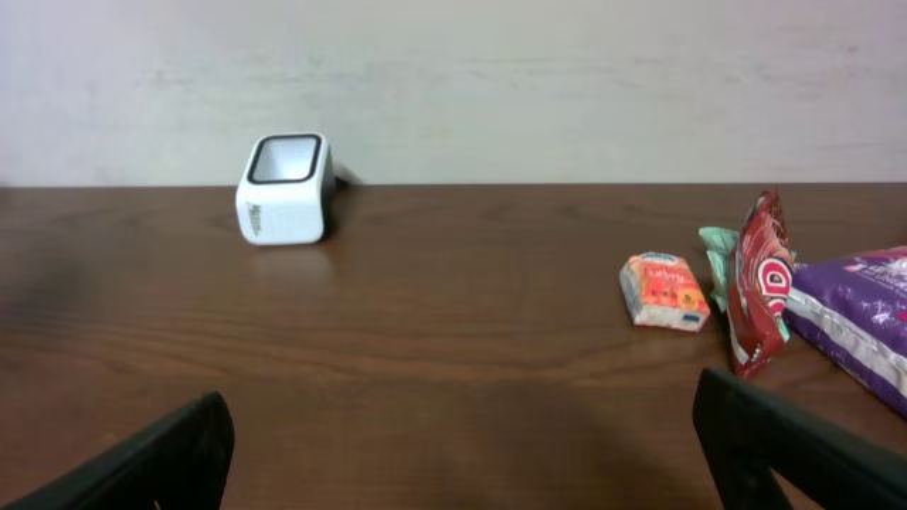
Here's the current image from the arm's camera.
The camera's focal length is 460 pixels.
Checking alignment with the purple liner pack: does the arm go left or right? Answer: right
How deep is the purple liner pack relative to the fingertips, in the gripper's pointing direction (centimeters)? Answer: 19.1
